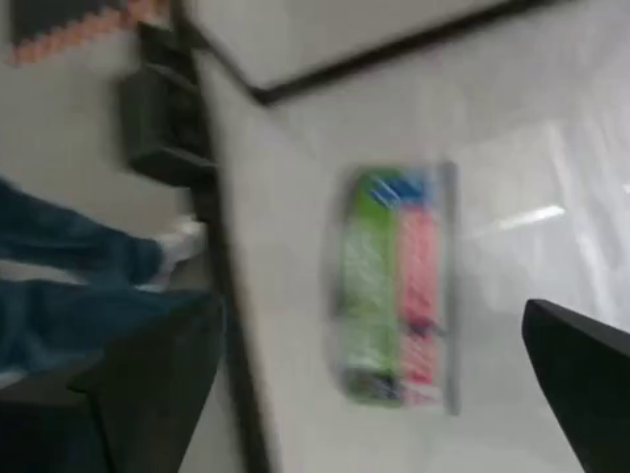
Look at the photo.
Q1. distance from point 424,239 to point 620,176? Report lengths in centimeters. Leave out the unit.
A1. 9

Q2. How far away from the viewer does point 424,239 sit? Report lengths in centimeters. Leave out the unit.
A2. 19

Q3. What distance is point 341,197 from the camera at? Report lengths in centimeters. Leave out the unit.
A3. 21

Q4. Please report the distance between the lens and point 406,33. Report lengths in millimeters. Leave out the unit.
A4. 207

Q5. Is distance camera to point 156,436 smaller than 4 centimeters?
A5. No.

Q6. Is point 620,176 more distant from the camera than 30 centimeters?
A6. No.

